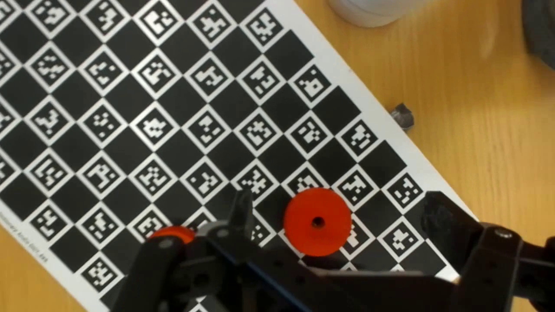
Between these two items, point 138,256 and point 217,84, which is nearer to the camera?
point 138,256

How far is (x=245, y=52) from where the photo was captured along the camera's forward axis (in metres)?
0.17

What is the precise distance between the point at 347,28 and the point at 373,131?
0.07 metres

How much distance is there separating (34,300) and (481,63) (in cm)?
30.5

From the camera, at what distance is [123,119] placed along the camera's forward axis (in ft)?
0.57

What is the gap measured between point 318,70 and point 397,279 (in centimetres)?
11.5

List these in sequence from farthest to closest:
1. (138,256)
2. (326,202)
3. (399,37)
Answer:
1. (399,37)
2. (326,202)
3. (138,256)

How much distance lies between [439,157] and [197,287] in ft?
0.54

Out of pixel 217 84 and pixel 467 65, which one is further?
pixel 467 65

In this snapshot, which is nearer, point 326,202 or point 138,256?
point 138,256

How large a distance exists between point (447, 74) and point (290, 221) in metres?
0.14

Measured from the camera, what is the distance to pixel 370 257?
18.2 cm

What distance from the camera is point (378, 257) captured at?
0.599 ft

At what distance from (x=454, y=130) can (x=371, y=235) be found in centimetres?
8.7

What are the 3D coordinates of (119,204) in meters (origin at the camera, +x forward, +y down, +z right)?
(0.176, 0.026, -0.088)

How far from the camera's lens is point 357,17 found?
7.08 inches

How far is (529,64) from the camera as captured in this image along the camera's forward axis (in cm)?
20.3

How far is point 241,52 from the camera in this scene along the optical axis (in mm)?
171

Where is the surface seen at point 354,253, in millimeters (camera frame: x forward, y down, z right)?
(182, 54, 43)

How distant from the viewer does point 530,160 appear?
20.6 cm

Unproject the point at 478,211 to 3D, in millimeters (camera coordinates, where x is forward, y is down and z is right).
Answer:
(204, 34, 128)

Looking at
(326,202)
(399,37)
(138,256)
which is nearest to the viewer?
(138,256)

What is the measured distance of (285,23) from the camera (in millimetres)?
170
